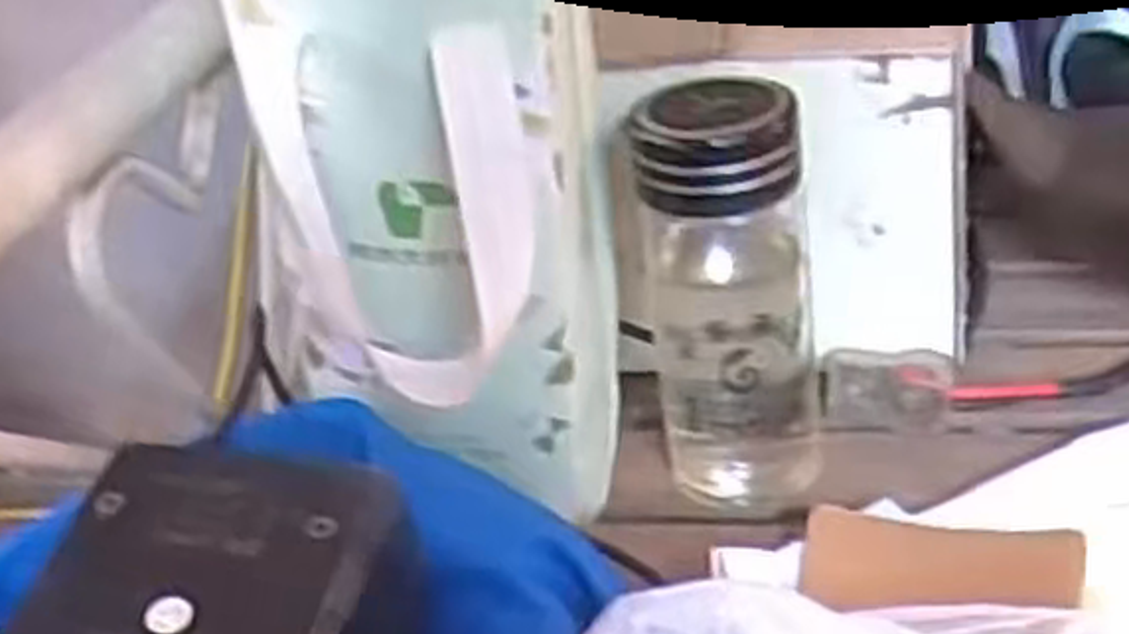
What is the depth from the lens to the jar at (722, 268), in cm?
62.6
